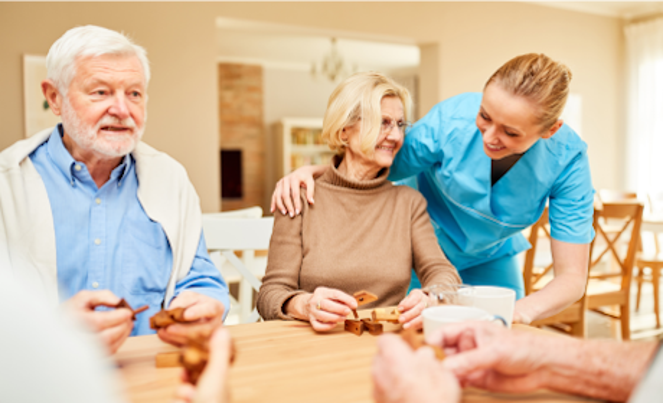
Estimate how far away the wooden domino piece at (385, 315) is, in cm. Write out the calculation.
Edges: (371, 313), (399, 315)
Real span: about 5.4 cm
Apparent span = sqrt((399 - 371)^2 + (315 - 313)^2) = 28 px
Focal length: about 500 px
Distance = focal length * real span / apparent span = 500 * 5.4 / 28 = 96.4 cm
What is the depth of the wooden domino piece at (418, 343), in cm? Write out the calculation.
Edges: (401, 331), (442, 359)
Real span: about 6.3 cm
Apparent span = sqrt((442 - 401)^2 + (359 - 331)^2) = 50 px
Distance = focal length * real span / apparent span = 500 * 6.3 / 50 = 63.0 cm
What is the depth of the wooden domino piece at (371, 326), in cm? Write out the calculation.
Edges: (360, 320), (383, 329)
Real span: about 4.5 cm
Apparent span = sqrt((383 - 360)^2 + (329 - 320)^2) = 25 px
Distance = focal length * real span / apparent span = 500 * 4.5 / 25 = 90.0 cm
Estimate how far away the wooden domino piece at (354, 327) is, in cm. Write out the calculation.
Edges: (344, 327), (364, 327)
Real span: about 3.8 cm
Apparent span = 364 - 344 = 20 px
Distance = focal length * real span / apparent span = 500 * 3.8 / 20 = 95.0 cm
